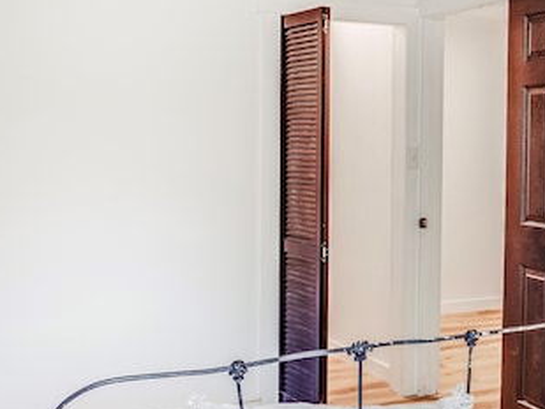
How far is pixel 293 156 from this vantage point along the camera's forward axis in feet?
13.1

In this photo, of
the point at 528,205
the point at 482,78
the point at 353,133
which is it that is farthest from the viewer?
the point at 482,78

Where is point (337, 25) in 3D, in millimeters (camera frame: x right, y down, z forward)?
(418, -1157, 5263)

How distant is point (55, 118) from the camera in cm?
361

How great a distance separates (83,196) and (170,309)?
2.29ft

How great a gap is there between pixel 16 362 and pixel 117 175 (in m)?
0.96

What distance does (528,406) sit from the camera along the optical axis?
362 centimetres

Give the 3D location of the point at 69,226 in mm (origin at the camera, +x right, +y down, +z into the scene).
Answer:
(-933, 101, 3669)

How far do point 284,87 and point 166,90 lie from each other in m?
0.60

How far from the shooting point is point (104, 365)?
3.76m

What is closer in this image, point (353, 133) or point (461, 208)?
point (353, 133)

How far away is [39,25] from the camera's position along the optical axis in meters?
3.56

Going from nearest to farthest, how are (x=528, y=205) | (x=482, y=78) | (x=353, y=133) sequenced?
(x=528, y=205)
(x=353, y=133)
(x=482, y=78)

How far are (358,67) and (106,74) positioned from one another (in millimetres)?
1900

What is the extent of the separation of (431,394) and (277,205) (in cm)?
145

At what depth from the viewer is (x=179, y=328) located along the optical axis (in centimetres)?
394

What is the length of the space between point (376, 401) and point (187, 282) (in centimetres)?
130

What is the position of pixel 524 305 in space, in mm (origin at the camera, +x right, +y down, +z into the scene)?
(1112, 449, 3630)

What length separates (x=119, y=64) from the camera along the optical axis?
3732 millimetres

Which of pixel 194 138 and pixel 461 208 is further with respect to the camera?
pixel 461 208

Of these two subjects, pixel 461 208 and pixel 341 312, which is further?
pixel 461 208

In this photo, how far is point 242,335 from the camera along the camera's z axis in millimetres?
4081

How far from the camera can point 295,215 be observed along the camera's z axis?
3985mm
